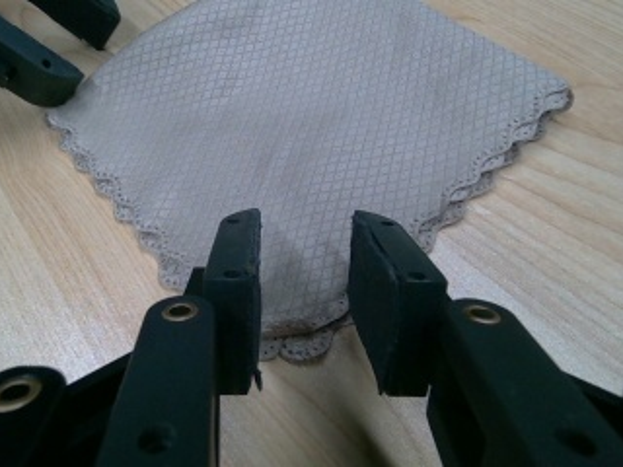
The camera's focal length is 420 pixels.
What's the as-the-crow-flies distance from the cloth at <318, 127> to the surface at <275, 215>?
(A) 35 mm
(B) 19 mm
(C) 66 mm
A
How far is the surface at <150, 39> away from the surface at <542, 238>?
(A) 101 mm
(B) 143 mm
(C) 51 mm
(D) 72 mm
B
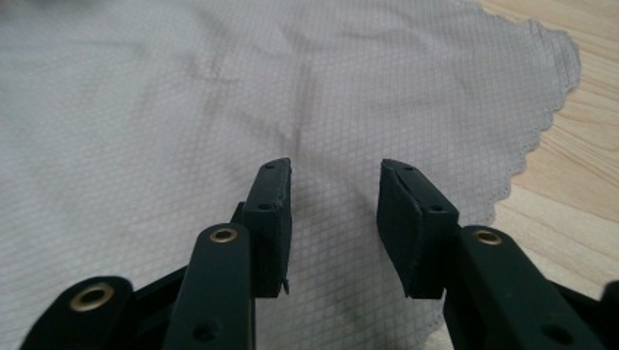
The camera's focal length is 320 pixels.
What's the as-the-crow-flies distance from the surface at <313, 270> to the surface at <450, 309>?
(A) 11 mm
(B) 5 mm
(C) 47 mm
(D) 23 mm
C
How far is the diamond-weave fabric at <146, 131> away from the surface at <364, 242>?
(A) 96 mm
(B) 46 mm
A
